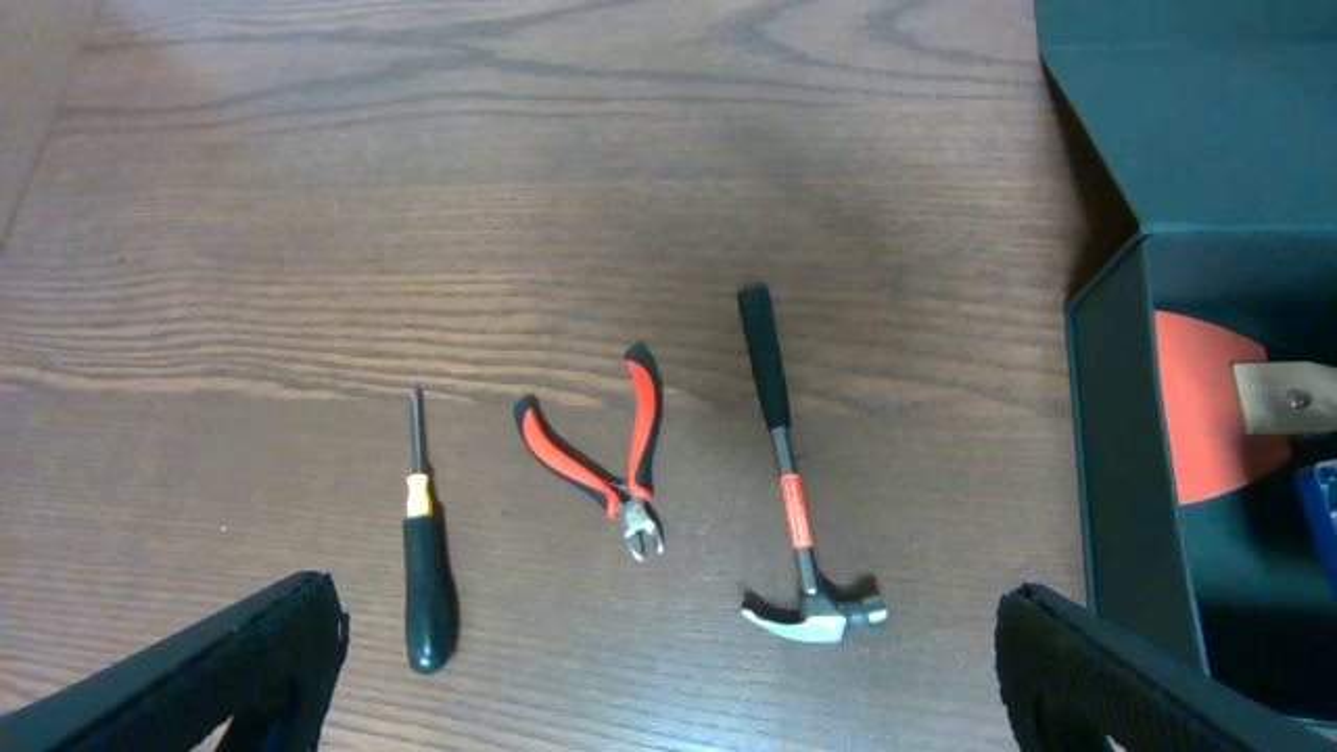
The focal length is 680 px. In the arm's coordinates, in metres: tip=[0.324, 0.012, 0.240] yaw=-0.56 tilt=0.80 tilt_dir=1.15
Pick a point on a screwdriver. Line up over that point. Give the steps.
Screwdriver: at (429, 598)
Spot straight below the gripper: (742, 613)
Error right in the image: about -0.158 m
Error up in the image: about 0.005 m
Image right, in the arm's axes = (cos(yaw), sin(yaw)) = (cos(-0.56), sin(-0.56)) = (0.847, -0.531)
Image up, in the arm's axes = (-sin(yaw), cos(yaw)) = (0.531, 0.847)
Move = error right * image right + error up * image up = -0.158 * (0.847, -0.531) + 0.005 * (0.531, 0.847) = (-0.131, 0.088) m
New position = tip + move = (0.324, 0.012) + (-0.131, 0.088) = (0.193, 0.100) m
Distance to move = sqrt((-0.131)^2 + 0.088^2) = 0.158 m
Lined up already (within 0.02 m)? 0.158 >= 0.02, so no
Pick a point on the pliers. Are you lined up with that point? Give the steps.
Pliers: at (623, 498)
Spot straight below the gripper: (742, 613)
Error right in the image: about -0.059 m
Error up in the image: about 0.055 m
Image right, in the arm's axes = (cos(yaw), sin(yaw)) = (cos(-0.56), sin(-0.56)) = (0.847, -0.531)
Image up, in the arm's axes = (-sin(yaw), cos(yaw)) = (0.531, 0.847)
Move = error right * image right + error up * image up = -0.059 * (0.847, -0.531) + 0.055 * (0.531, 0.847) = (-0.021, 0.078) m
New position = tip + move = (0.324, 0.012) + (-0.021, 0.078) = (0.303, 0.090) m
Distance to move = sqrt((-0.021)^2 + 0.078^2) = 0.081 m
Lined up (within 0.02 m)? 0.081 >= 0.02, so no
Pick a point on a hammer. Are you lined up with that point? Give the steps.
Hammer: at (832, 608)
Spot straight below the gripper: (742, 613)
Error right in the image: about 0.042 m
Error up in the image: about 0.003 m
Image right, in the arm's axes = (cos(yaw), sin(yaw)) = (cos(-0.56), sin(-0.56)) = (0.847, -0.531)
Image up, in the arm's axes = (-sin(yaw), cos(yaw)) = (0.531, 0.847)
Move = error right * image right + error up * image up = 0.042 * (0.847, -0.531) + 0.003 * (0.531, 0.847) = (0.037, -0.020) m
New position = tip + move = (0.324, 0.012) + (0.037, -0.020) = (0.361, -0.008) m
Distance to move = sqrt(0.037^2 + (-0.020)^2) = 0.042 m
Lined up (within 0.02 m)? 0.042 >= 0.02, so no
